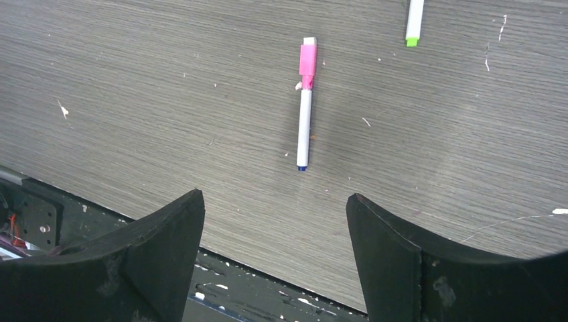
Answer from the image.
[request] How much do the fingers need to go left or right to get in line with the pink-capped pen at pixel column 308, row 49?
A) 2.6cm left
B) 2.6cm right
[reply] B
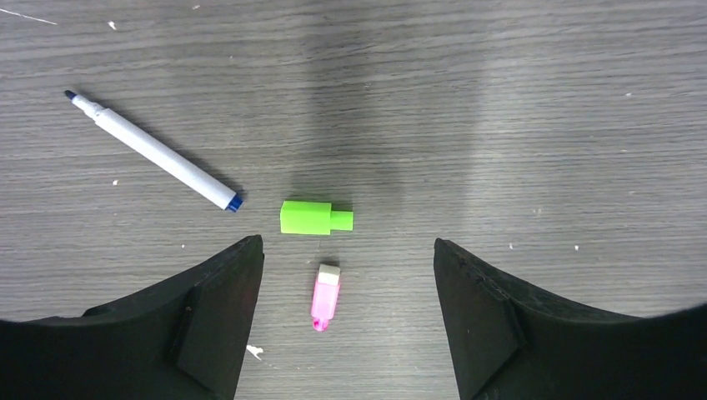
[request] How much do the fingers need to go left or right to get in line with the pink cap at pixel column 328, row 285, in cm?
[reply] 1.1cm left
